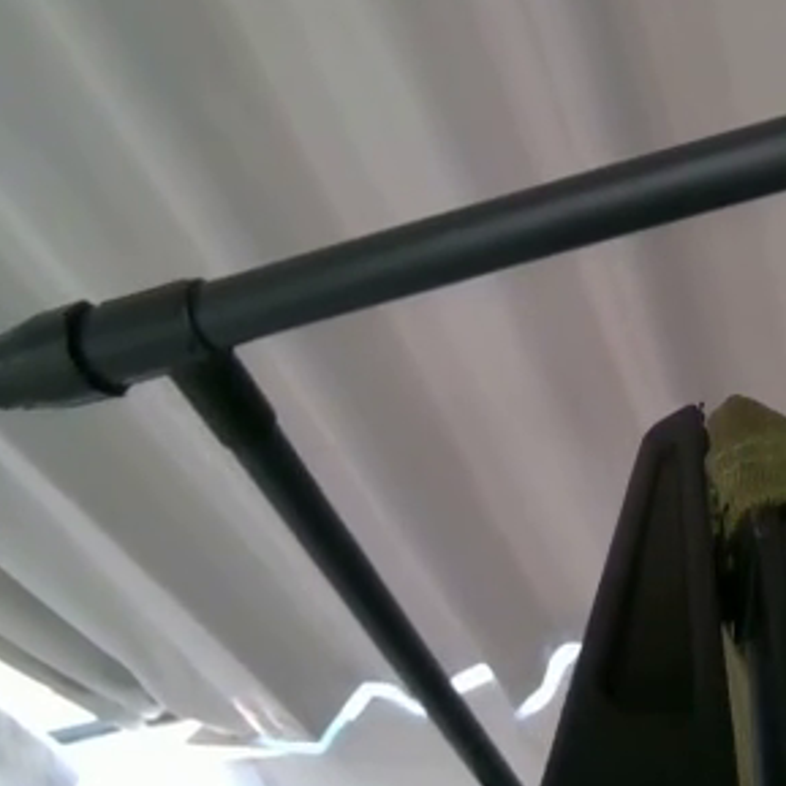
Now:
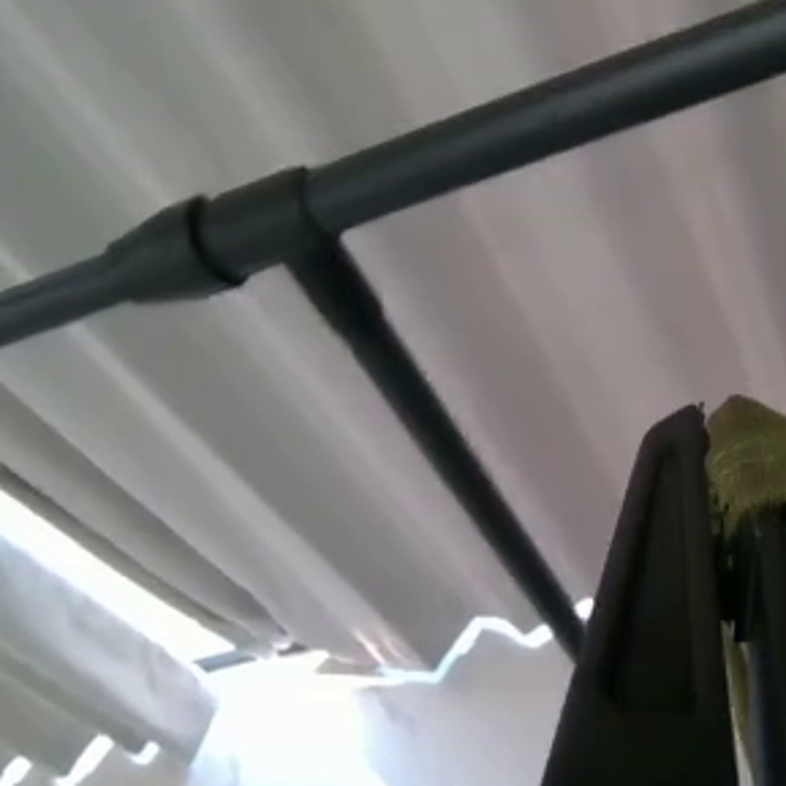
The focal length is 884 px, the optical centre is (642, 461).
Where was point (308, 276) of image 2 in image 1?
[194, 389]
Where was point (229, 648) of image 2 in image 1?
[91, 719]
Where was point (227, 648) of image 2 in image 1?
[88, 719]
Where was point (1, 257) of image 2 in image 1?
out of view
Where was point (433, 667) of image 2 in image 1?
[317, 737]
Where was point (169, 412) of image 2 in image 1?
[36, 470]
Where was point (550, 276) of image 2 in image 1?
[451, 344]
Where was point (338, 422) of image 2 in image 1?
[223, 484]
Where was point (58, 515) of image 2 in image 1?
out of view
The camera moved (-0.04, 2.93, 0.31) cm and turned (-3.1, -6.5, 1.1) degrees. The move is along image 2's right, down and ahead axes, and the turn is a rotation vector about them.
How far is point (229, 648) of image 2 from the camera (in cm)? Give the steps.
In image 1: (91, 719)
Lens distortion: too large to triangulate
Estimated depth: about 174.2 cm
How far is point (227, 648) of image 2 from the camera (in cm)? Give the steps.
In image 1: (88, 719)
Lens distortion: too large to triangulate
Estimated depth: about 173.9 cm
